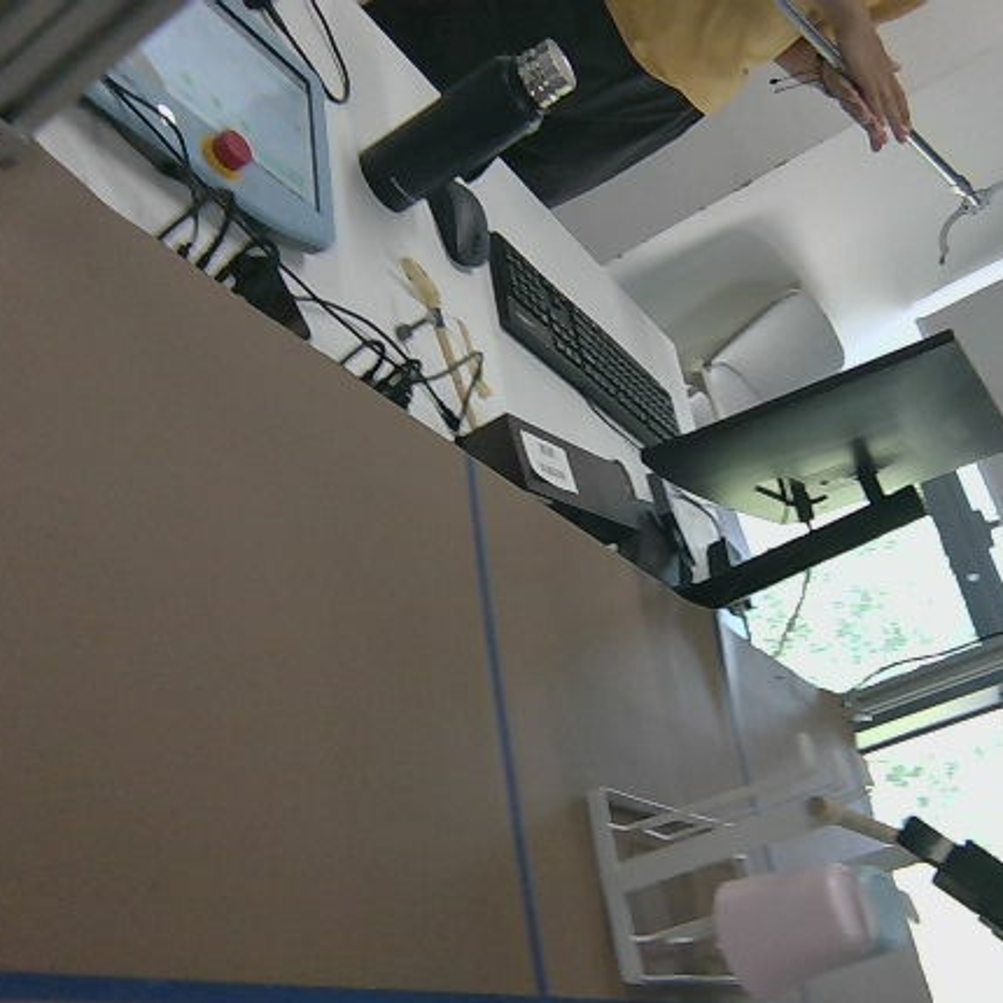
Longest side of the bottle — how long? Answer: 22.8 centimetres
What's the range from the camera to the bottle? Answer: 103.4 centimetres
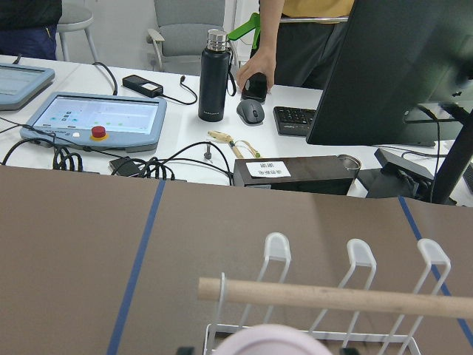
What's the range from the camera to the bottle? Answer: 82.4 centimetres
